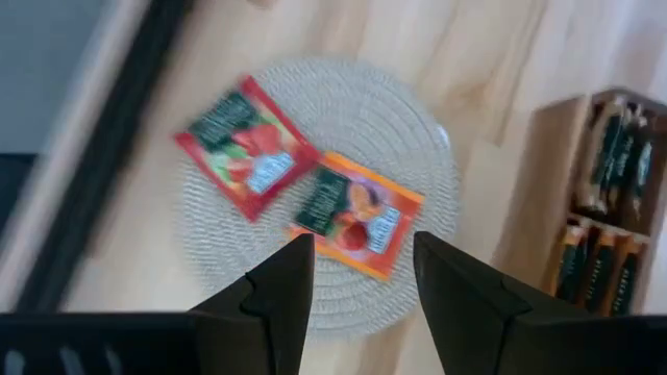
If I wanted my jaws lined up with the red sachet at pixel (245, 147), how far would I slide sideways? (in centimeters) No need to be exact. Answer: Left: 7 cm.
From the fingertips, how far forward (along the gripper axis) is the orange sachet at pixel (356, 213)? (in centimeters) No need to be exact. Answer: 12 cm.
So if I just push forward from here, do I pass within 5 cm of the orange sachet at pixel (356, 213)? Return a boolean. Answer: True
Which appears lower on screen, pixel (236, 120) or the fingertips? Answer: The fingertips.
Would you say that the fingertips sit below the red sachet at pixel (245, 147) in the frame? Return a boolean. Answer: True.
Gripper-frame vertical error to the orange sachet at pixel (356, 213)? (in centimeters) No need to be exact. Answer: Down: 4 cm.
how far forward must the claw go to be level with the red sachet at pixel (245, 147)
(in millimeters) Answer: 119 mm.
